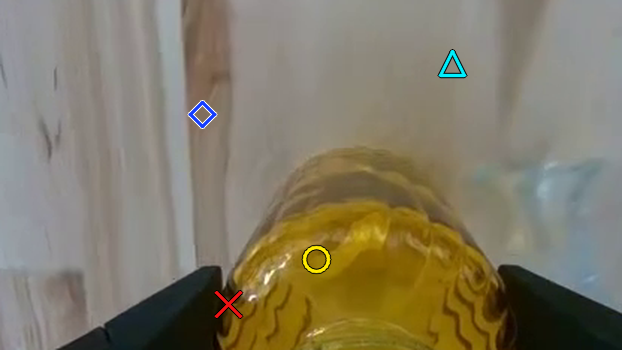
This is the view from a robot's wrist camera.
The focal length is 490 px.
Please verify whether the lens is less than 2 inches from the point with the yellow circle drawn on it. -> No
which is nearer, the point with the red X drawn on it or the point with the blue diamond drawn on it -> point with the red X drawn on it
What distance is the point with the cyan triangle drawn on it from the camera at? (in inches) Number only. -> 6.2
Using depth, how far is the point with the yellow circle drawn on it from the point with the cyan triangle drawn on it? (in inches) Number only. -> 3.8
